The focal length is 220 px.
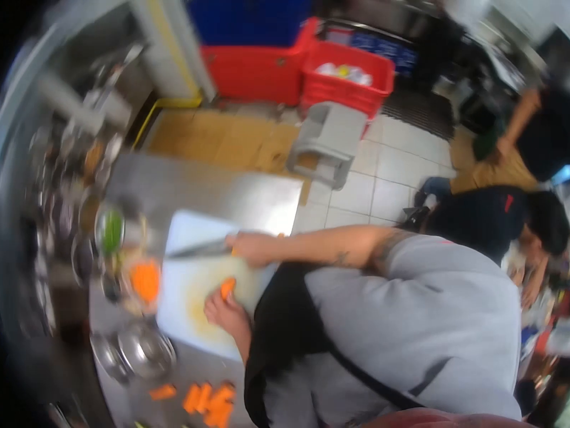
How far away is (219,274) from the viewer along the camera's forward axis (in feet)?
1.866

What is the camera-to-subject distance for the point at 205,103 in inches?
60.07

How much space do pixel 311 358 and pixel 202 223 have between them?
1.595 feet

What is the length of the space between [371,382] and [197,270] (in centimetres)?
53.7

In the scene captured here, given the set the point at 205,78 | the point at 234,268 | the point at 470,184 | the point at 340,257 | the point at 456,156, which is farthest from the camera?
the point at 456,156

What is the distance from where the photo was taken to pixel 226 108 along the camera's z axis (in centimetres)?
154.5

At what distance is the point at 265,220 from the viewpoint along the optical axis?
2.060 ft

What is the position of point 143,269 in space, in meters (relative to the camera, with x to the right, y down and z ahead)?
(-0.454, 0.171, 0.573)

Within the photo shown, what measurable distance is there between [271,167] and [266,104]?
1.520 feet

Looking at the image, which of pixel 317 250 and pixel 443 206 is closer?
pixel 317 250

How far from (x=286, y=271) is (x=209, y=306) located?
0.220 meters

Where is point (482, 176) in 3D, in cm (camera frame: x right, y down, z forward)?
(98.2, -18.9, 75.4)

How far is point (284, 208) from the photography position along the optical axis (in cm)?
63.3

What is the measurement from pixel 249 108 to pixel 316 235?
1.501 meters

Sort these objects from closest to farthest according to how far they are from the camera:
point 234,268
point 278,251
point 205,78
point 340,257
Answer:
1. point 340,257
2. point 278,251
3. point 234,268
4. point 205,78

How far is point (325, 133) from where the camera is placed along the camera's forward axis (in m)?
1.146

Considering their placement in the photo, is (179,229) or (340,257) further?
(179,229)

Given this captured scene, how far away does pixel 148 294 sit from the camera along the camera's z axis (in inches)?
21.62

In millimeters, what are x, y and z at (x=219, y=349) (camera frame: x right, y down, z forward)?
(-206, 390, 531)

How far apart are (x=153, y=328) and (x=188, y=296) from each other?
0.620ft

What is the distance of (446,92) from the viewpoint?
4.568 ft

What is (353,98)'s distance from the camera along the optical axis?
1.073m

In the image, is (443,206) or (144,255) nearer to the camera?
(144,255)
